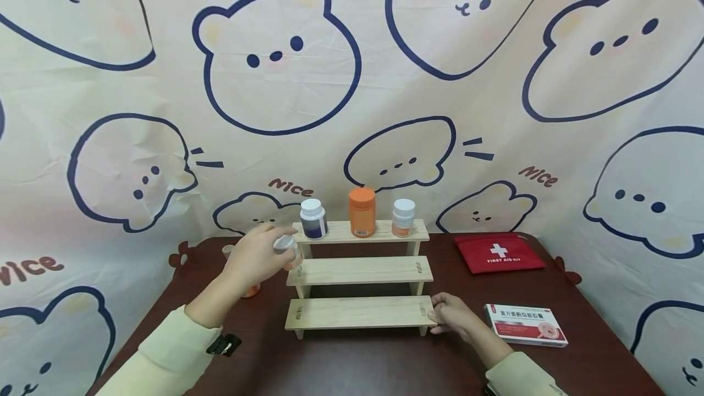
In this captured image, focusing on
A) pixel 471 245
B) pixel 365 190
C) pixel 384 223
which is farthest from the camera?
pixel 471 245

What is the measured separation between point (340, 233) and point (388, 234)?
0.332ft

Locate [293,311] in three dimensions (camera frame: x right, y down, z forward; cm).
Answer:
(-13.1, 25.3, 52.9)

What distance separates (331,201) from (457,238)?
1.235 ft

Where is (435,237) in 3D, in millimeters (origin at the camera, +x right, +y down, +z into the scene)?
(242, 134, 823)

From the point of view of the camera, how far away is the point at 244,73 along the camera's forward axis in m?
0.461

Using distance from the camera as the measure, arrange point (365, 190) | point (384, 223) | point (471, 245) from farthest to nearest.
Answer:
point (471, 245) > point (384, 223) > point (365, 190)

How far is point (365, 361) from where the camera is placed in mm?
498

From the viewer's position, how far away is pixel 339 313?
52.1cm

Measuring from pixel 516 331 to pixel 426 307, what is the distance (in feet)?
0.585

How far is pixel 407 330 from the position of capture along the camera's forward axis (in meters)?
0.539

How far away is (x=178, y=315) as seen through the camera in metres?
0.319

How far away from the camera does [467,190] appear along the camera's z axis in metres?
0.674

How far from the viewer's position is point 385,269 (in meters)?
0.538

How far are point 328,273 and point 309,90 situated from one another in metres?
0.390

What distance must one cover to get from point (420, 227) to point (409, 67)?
1.143 ft

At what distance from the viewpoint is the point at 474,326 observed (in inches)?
17.20

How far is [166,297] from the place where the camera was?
63.5cm

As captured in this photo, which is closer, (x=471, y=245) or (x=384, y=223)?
(x=384, y=223)

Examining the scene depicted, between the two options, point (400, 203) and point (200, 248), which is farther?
point (200, 248)

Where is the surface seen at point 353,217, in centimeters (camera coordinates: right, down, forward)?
(-1.1, 4.2, 52.3)

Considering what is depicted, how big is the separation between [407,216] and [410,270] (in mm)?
127
